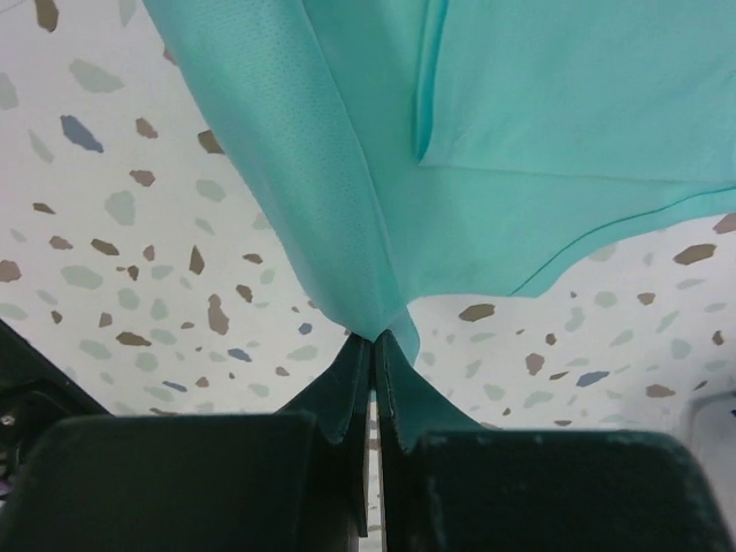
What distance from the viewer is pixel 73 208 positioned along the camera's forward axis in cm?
22.3

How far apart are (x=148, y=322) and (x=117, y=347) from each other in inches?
1.32

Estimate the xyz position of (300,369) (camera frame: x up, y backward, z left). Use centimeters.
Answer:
(-5.6, -29.5, 5.0)

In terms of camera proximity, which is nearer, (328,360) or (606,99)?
(606,99)

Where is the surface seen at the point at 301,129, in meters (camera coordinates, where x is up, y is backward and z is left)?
(0.044, -0.128, 0.021)

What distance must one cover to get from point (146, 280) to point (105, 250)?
26 millimetres

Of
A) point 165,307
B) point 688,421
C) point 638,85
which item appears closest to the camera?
point 638,85

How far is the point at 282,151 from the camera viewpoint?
12.9 centimetres

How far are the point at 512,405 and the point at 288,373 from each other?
157 mm

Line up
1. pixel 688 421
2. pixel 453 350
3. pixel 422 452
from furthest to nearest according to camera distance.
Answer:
pixel 688 421 → pixel 453 350 → pixel 422 452

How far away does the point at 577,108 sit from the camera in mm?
194

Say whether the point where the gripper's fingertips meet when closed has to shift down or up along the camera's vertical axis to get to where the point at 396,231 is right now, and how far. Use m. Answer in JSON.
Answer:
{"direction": "up", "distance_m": 0.044}

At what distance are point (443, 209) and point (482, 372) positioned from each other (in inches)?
4.97

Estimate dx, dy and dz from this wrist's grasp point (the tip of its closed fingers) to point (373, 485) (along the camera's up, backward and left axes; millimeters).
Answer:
(-29, 45, 0)

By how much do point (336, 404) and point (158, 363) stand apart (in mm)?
249

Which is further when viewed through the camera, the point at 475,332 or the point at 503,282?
the point at 475,332

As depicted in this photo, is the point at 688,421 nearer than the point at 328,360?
No

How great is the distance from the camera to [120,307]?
0.861ft

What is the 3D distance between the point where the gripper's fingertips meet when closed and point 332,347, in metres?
0.138

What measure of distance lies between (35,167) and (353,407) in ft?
0.707

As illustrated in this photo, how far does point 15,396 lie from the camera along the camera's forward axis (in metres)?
0.290

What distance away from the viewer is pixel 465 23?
171 mm

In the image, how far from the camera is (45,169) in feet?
0.690

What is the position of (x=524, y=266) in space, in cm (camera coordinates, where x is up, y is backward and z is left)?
(0.9, -24.3, -7.9)

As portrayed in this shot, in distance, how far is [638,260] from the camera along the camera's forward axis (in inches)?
9.58

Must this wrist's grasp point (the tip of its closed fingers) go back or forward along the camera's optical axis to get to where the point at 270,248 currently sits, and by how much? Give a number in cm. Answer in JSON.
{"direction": "forward", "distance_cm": 8.8}

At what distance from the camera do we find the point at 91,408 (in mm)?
318
